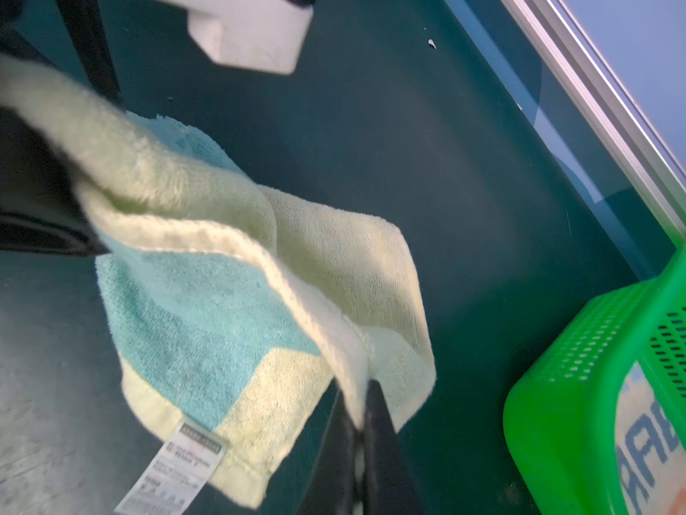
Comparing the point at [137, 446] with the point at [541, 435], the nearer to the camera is the point at [137, 446].
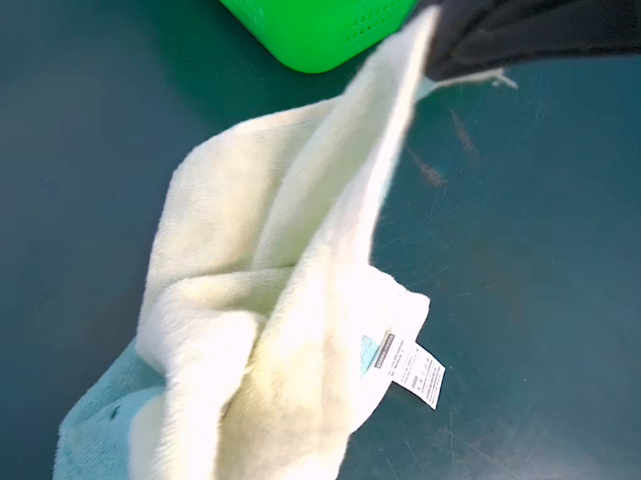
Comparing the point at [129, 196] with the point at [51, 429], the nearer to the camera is the point at [51, 429].
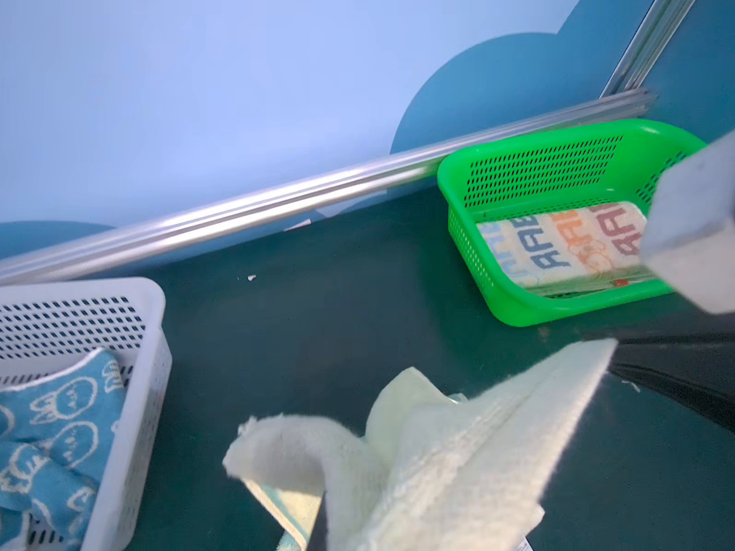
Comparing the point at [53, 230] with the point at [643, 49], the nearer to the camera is the point at [53, 230].
